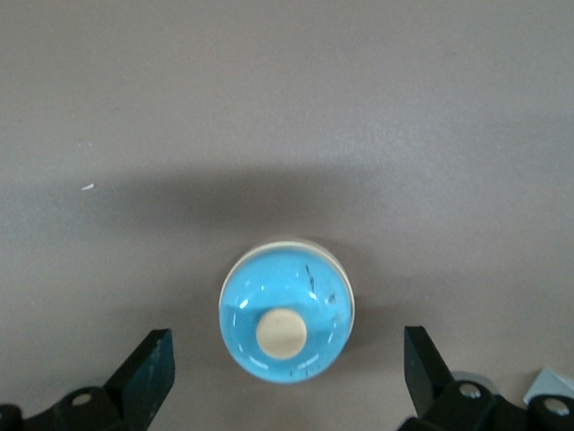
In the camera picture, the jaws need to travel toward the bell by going up.
